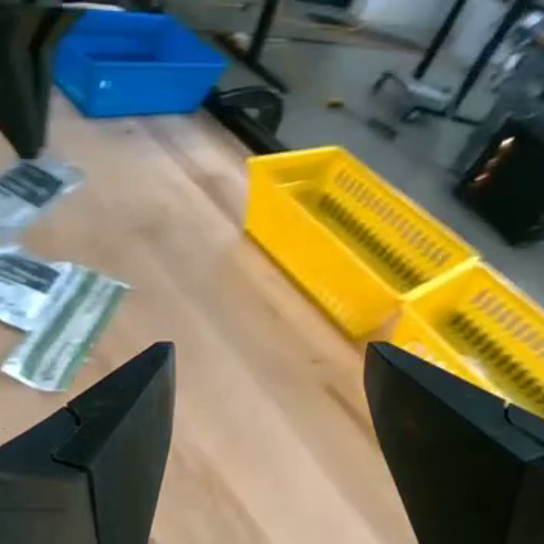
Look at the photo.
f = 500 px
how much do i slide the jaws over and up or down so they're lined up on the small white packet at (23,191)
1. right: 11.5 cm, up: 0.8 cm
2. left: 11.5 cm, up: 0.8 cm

2

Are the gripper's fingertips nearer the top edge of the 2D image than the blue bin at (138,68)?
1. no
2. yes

1

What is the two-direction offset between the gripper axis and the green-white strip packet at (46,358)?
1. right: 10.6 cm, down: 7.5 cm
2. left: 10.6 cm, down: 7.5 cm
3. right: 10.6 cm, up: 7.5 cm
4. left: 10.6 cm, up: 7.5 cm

2

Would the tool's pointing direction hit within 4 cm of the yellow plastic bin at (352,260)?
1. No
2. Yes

1

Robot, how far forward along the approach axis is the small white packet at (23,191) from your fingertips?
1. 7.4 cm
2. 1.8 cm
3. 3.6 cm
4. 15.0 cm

4

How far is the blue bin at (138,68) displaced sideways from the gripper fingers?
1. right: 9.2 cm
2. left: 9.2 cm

2

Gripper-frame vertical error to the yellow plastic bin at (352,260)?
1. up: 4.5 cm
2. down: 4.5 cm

2

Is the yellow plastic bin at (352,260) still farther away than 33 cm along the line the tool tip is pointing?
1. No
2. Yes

1

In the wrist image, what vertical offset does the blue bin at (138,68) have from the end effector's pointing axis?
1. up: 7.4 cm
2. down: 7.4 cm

1

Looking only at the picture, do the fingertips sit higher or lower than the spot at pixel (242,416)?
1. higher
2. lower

1

